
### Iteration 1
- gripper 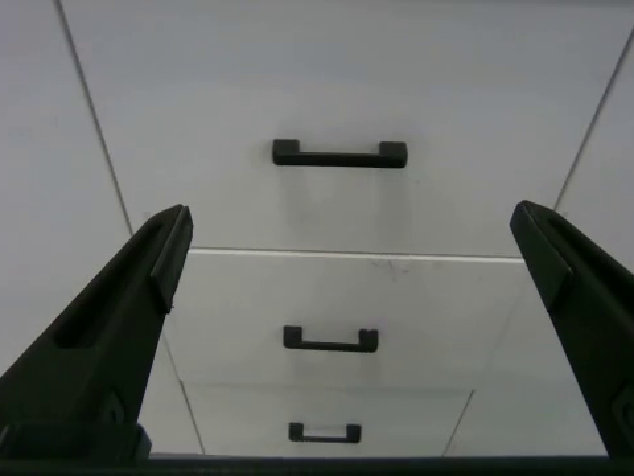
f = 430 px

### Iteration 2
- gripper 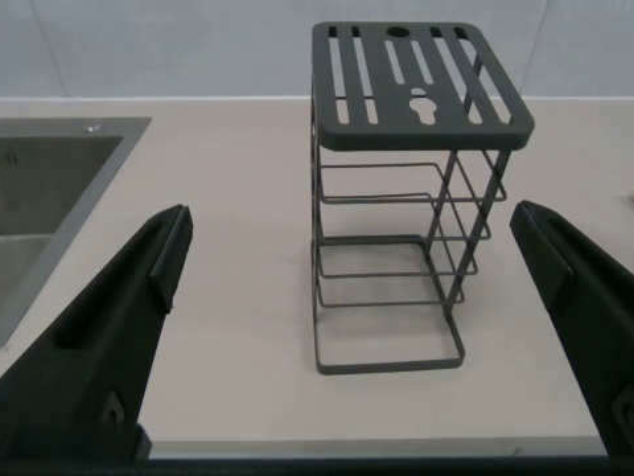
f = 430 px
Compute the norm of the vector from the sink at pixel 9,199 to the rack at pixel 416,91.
It comes to 63.5 cm.

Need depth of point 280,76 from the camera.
68.5 cm or so.

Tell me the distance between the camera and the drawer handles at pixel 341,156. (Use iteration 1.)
Estimated at 30.9 cm.

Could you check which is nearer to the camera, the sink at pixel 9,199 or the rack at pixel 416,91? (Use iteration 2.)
The rack sits closer.

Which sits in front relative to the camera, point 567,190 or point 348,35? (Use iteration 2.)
Point 348,35, I think.

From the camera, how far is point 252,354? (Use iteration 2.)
33.2 cm.

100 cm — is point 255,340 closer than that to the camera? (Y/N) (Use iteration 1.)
Y

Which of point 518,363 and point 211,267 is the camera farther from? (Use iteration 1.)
Point 518,363, I'd say.

